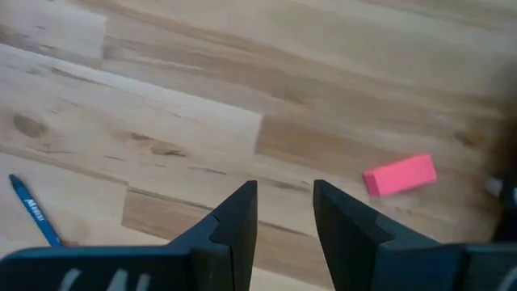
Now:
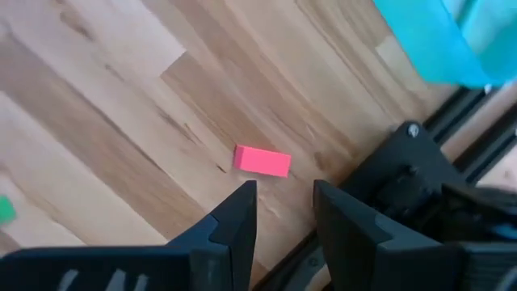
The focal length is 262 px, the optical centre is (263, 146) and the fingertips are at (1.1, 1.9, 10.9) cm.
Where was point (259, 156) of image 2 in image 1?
[393, 172]
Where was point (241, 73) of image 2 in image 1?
[328, 102]
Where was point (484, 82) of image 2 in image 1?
out of view
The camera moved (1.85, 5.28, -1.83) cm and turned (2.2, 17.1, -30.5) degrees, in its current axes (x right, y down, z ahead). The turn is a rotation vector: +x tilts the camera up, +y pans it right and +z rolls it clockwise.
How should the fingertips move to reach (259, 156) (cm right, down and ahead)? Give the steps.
In image 1: (393, 172)
Lens distortion: small
Without the rotation = (393, 172) rotated by (-2.2, -17.1, 30.5) degrees = (279, 218)
Shift in y = 218 - 156 = 62 px
Pixels from centre = 218 - 146 = 72 px
Depth = (focal length * move down - pixels from centre * move ahead) / shift = (262 * 5.28 - 72 * (-1.83)) / 62 = (1383.36 - (-131.76)) / 62 = 1515.12 / 62 = 24.4 cm
Right of the camera = (x - centre x) * depth / focal length = (259 - 263) * 24.4 / 262 = -0.4 cm
Down from the camera = (y - centre y) * depth / focal length = (156 - 146) * 24.4 / 262 = 0.9 cm
From the fingertips = (right, down, depth) - fingertips = (-0.4, 0.9, 24.4) - (1.1, 1.9, 10.9) = (-1.5, -1.0, 13.5) cm
Would closing now pinch that exact spot? no
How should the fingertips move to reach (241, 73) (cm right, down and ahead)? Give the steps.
In image 1: (328, 102)
Lens distortion: small
Without the rotation = (328, 102) rotated by (-2.2, -17.1, 30.5) degrees = (262, 131)
Shift in y = 131 - 73 = 58 px
Pixels from centre = 131 - 146 = -15 px
Depth = (focal length * move down - pixels from centre * move ahead) / shift = (262 * 5.28 - (-15) * (-1.83)) / 58 = (1383.36 - 27.45) / 58 = 1355.91 / 58 = 23.4 cm
Right of the camera = (x - centre x) * depth / focal length = (241 - 263) * 23.4 / 262 = -2.0 cm
Down from the camera = (y - centre y) * depth / focal length = (73 - 146) * 23.4 / 262 = -6.5 cm
From the fingertips = (right, down, depth) - fingertips = (-2.0, -6.5, 23.4) - (1.1, 1.9, 10.9) = (-3.1, -8.4, 12.5) cm
Would closing now pinch that exact spot? no
